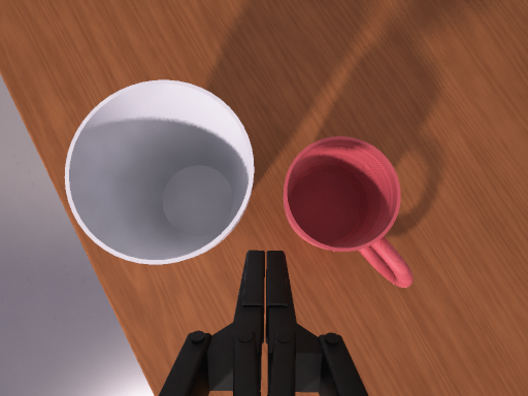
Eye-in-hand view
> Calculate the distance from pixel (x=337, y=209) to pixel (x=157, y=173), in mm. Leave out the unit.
142
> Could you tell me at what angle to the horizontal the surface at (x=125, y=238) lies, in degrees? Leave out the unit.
83
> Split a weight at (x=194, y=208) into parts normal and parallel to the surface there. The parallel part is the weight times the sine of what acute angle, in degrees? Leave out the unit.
0
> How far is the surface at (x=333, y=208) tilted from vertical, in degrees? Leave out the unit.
90
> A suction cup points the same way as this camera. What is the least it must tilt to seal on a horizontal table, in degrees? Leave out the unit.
9
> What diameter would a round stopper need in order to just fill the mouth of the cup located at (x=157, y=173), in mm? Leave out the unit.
91
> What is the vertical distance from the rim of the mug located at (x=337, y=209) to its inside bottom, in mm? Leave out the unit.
67
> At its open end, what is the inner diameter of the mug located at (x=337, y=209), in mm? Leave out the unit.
67
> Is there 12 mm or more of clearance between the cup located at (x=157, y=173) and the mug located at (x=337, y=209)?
Yes.
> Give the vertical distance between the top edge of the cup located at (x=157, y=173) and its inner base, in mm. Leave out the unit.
106
